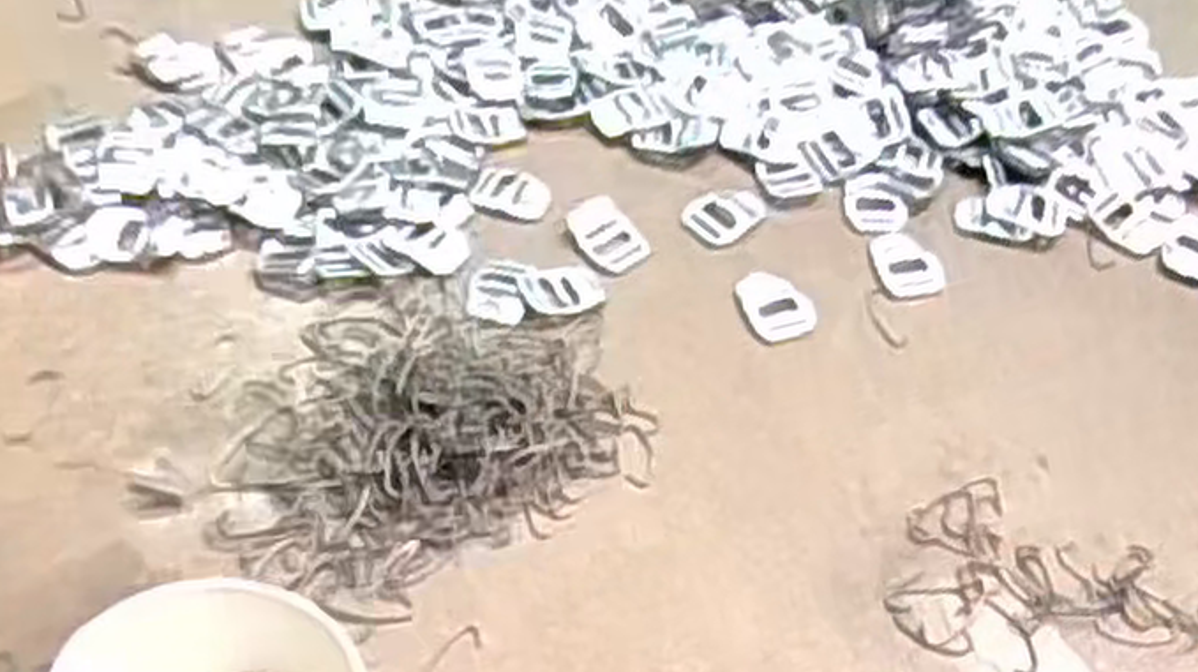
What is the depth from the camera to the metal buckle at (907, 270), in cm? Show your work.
Edges: (871, 266), (943, 266)
Real size across the line of sight ≈ 3.5 cm
Size in pixels = 943 − 871 = 72 px
Focal length ≈ 1370 px
Distance = focal length × real size / size in pixels = 1370 × 3.5 / 72 = 66.6 cm
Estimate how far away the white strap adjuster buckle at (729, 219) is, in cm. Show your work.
Edges: (679, 218), (766, 218)
Real size across the line of sight ≈ 4.2 cm
Size in pixels = 766 − 679 = 87 px
Distance = focal length × real size / size in pixels = 1370 × 4.2 / 87 = 66.1 cm
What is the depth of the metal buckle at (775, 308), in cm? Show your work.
Edges: (738, 308), (816, 308)
Real size across the line of sight ≈ 3.6 cm
Size in pixels = 816 − 738 = 78 px
Distance = focal length × real size / size in pixels = 1370 × 3.6 / 78 = 63.2 cm
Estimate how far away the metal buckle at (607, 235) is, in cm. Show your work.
Edges: (578, 204), (632, 268)
Real size across the line of sight ≈ 4.0 cm
Size in pixels = √((632 − 578)² + (268 − 204)²) = 84 px
Distance = focal length × real size / size in pixels = 1370 × 4.0 / 84 = 65.2 cm
